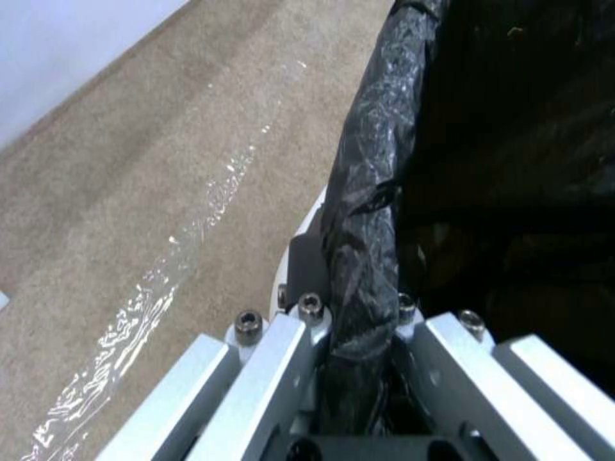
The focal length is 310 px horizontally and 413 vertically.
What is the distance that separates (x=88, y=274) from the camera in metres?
0.411

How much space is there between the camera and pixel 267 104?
596mm

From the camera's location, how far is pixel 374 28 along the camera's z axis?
77.4cm

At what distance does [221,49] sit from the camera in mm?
628

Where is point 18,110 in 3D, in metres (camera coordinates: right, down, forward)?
(-0.403, -0.125, 0.431)

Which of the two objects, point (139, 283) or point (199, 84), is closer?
point (139, 283)

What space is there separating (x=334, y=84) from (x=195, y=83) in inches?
10.92

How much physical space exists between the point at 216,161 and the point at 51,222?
23.7cm

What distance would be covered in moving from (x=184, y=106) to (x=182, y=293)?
10.43 inches

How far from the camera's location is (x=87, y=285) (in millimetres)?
405

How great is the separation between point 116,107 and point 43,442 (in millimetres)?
377

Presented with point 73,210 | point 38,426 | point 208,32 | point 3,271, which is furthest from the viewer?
point 208,32

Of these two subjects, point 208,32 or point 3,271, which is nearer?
point 3,271

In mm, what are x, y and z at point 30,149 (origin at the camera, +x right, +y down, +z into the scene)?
(-412, -90, 459)

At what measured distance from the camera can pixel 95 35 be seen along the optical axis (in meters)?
0.488

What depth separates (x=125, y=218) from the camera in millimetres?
451

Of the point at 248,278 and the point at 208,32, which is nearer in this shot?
the point at 248,278

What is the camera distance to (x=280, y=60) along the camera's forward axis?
65.2 centimetres

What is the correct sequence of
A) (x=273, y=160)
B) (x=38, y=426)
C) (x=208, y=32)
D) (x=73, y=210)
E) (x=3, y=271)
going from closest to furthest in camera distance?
(x=38, y=426) → (x=3, y=271) → (x=73, y=210) → (x=273, y=160) → (x=208, y=32)

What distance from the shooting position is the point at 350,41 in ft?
2.399

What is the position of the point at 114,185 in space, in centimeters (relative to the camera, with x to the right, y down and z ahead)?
(-29.0, -5.0, 46.7)

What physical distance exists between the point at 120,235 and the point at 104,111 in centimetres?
18.5

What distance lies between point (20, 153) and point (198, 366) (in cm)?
55.6
